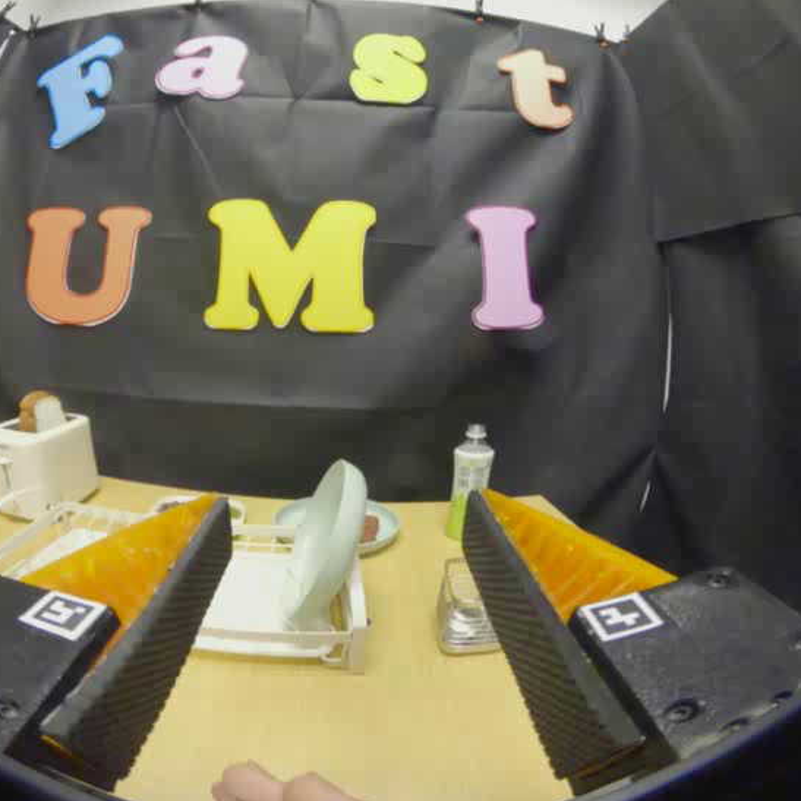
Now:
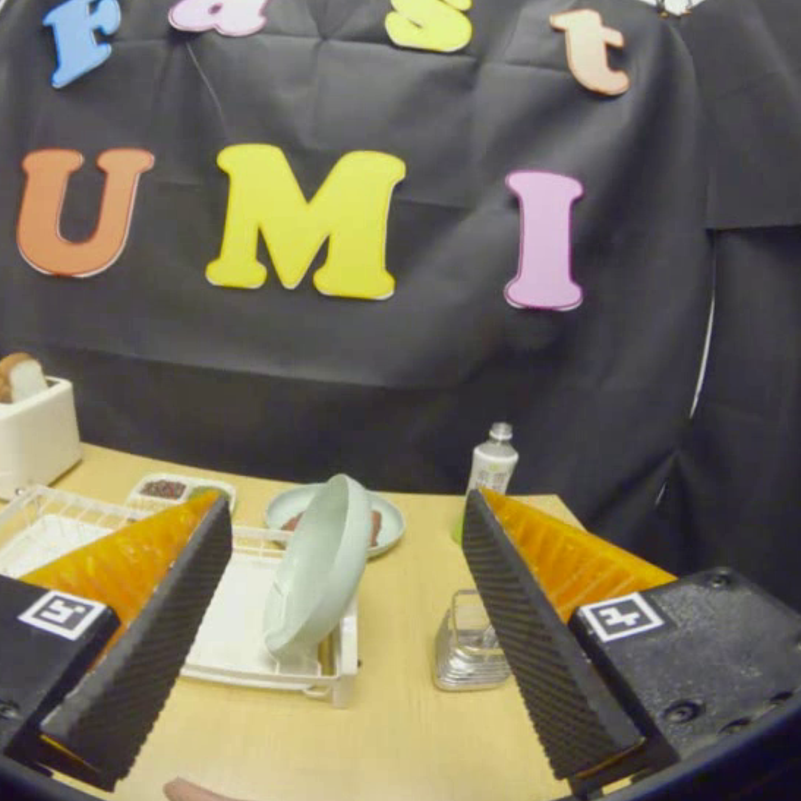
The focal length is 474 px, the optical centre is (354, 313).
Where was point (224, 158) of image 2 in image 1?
[215, 213]
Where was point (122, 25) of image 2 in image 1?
[112, 89]
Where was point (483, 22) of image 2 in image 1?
[437, 72]
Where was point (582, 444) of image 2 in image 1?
[563, 450]
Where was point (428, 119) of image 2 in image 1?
[393, 167]
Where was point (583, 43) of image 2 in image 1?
[528, 82]
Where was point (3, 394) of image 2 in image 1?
[28, 425]
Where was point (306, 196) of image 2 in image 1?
[290, 244]
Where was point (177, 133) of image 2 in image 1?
[170, 191]
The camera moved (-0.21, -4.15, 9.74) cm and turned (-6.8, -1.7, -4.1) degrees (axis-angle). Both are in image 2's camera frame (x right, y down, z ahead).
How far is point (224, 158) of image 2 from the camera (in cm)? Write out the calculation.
Match in image 1: (215, 213)
Lens distortion: too large to triangulate
Depth by eye ~ 81.1 cm
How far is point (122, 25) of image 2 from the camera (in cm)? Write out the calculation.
Match in image 1: (112, 89)
Lens distortion: too large to triangulate
Depth by eye ~ 76.9 cm
